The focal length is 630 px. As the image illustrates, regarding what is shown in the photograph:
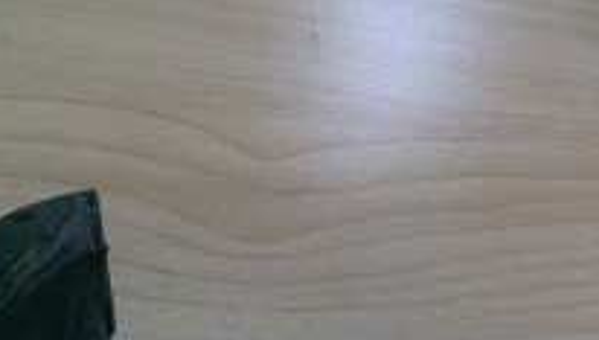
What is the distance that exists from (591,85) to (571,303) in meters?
0.090

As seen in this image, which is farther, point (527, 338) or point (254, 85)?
point (254, 85)

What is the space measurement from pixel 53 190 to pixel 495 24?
149mm

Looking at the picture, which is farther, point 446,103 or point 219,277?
point 446,103

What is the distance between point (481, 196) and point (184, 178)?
0.071 meters

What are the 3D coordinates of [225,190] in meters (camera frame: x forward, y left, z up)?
(0.142, 0.016, -0.005)

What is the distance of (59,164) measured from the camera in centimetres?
13.9

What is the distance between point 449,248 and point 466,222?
0.010m

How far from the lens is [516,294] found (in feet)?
0.441

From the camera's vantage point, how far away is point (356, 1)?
20.4 cm

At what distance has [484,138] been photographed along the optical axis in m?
0.169

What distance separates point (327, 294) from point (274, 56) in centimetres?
7.7

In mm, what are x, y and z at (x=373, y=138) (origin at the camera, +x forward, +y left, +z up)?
(161, -19, 8)

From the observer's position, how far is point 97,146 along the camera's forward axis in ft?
0.473

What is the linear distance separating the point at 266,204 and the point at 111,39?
0.215 ft

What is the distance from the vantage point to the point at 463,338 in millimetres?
125

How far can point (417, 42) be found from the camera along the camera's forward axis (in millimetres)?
195

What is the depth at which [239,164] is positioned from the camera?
0.485ft

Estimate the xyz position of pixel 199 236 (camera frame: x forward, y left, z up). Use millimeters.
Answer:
(132, 20, -14)

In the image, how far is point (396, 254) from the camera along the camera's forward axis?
13.7 centimetres

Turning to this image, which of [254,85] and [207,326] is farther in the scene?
[254,85]
